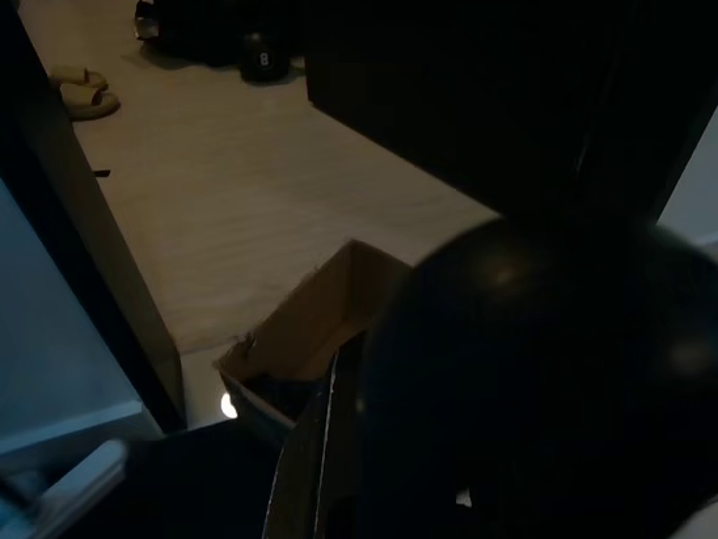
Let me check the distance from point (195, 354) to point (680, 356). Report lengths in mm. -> My estimate is 816 mm.
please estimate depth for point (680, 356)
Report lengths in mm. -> Close to 68 mm.
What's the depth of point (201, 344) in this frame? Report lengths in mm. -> Around 834 mm.
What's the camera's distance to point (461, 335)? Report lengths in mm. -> 75 mm, roughly.
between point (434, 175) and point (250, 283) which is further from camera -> That would be point (434, 175).
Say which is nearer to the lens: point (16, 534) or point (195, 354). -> Point (16, 534).
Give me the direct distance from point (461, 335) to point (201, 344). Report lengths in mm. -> Around 809 mm, point to point.
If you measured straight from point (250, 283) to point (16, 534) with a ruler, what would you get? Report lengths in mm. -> 460 mm
